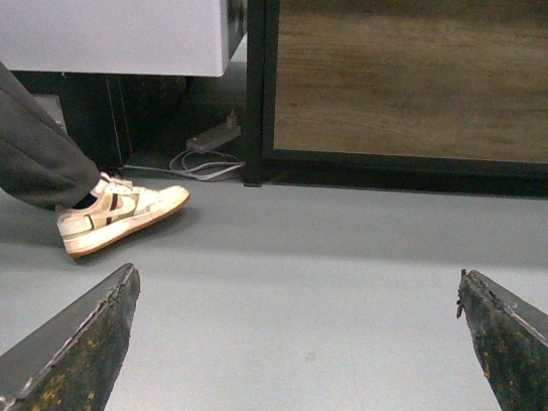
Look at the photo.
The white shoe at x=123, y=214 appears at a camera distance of 34 inches.
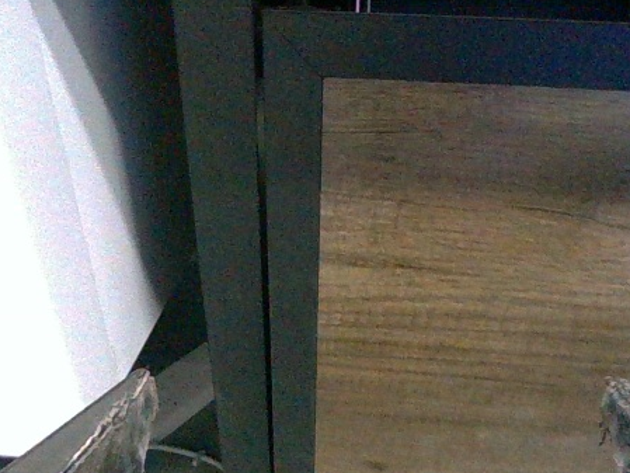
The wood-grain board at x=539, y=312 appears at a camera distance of 12 inches.
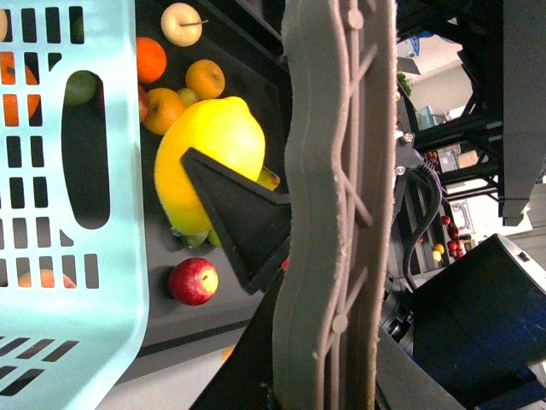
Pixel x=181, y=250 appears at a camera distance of 24 inches.
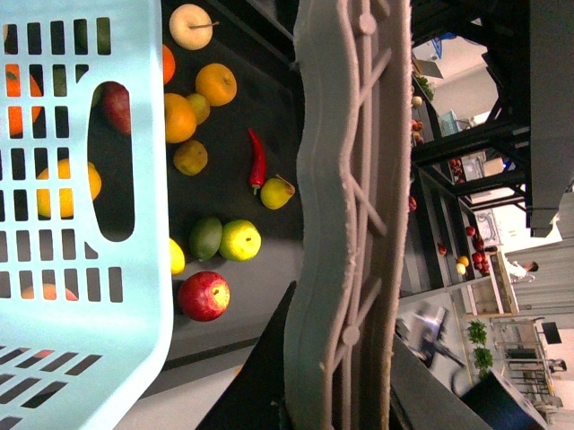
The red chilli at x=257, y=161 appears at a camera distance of 32 inches.
